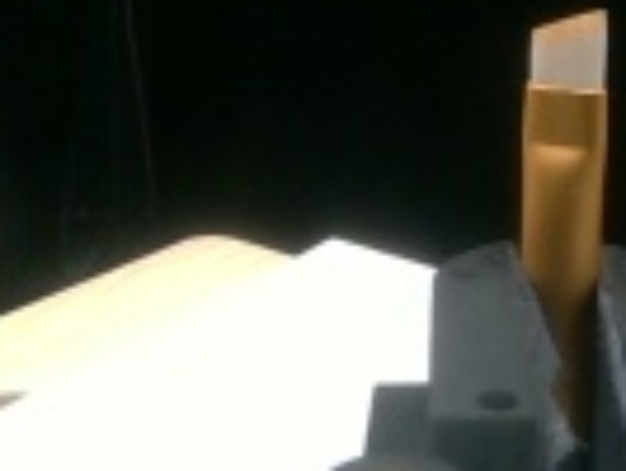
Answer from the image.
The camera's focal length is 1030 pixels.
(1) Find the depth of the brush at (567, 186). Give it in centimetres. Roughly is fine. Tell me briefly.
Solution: It's roughly 10 centimetres from the lens.
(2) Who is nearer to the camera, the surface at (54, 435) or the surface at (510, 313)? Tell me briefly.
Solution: the surface at (510, 313)
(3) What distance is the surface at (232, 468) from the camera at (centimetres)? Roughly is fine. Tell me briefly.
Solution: I'd estimate 43 centimetres.
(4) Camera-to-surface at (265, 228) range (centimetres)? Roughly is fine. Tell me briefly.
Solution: I'd say 164 centimetres.
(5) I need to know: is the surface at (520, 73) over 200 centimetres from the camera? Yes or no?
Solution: no
